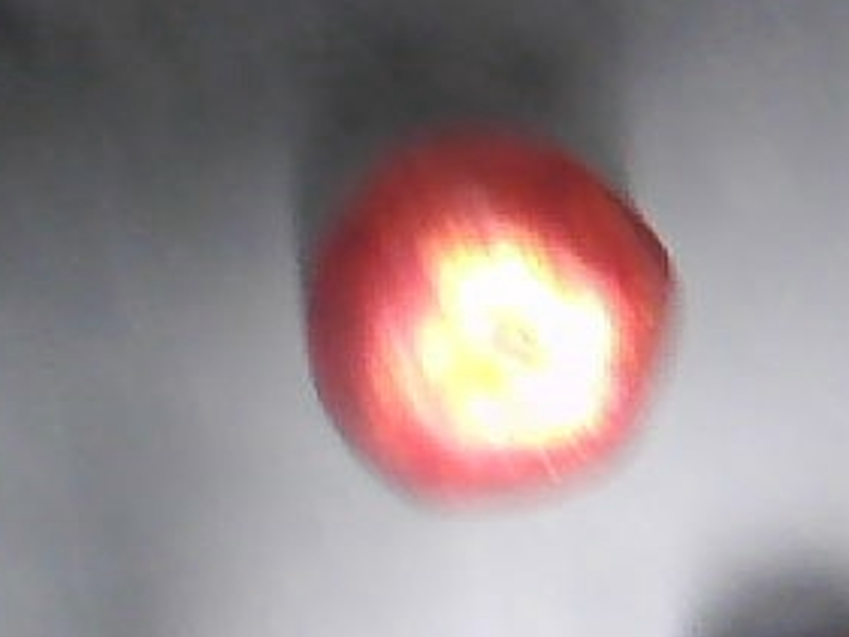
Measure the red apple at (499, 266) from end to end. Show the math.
True span ~ 6.8 cm
Edge pixels: (427, 493), (540, 142)
Span in the image = sqrt((540 - 427)**2 + (493 - 142)**2) = 369 px
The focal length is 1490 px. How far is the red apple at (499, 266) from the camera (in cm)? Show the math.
Distance = focal length * true span / span in the image = 1490 * 6.8 / 369 = 27.5 cm
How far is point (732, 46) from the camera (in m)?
0.341
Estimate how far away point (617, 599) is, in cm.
35.0
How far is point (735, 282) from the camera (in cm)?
34.4
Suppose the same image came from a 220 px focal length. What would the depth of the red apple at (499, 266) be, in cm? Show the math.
Distance = focal length * true span / span in the image = 220 * 6.8 / 369 = 4.1 cm
